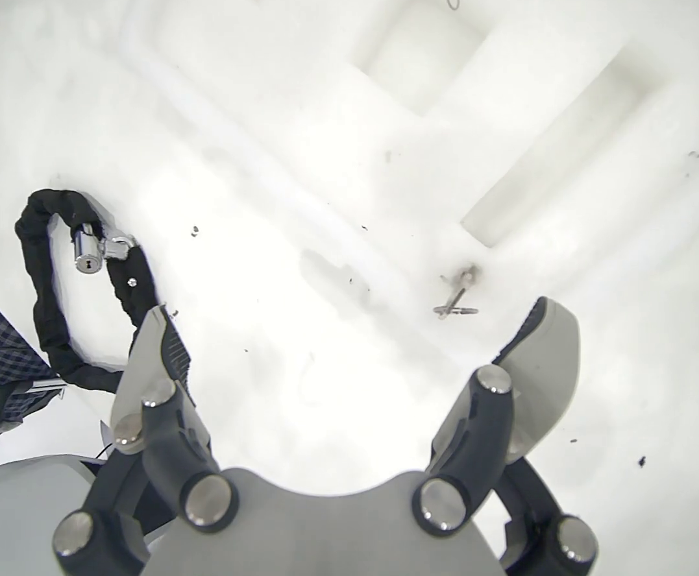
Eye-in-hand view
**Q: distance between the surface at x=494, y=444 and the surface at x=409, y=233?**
11.8 cm

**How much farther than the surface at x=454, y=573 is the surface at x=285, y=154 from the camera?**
12.9 cm

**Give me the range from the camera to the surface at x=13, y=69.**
25.9 cm

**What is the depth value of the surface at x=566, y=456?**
20.2 cm

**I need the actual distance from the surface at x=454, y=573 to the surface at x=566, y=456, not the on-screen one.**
20.9 cm

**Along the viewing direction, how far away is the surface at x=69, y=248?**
29.4 cm

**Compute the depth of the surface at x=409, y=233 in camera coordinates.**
16.9 cm

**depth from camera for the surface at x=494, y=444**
7.1 cm

